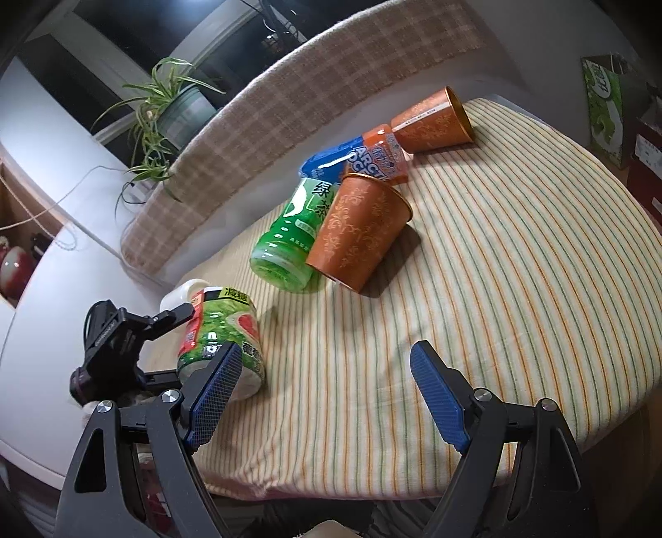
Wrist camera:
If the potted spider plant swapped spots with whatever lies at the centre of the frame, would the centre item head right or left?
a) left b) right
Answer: a)
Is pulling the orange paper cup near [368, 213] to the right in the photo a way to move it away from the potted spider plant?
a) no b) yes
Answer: b)
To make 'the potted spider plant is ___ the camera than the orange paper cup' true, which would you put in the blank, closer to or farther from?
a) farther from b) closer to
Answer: a)
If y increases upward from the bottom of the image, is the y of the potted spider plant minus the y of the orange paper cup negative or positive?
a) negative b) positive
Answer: b)
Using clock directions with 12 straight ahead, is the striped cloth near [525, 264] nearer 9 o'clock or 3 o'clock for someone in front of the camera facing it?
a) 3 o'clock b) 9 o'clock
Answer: b)
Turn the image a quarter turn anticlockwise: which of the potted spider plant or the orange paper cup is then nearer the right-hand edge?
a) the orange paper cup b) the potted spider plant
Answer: a)
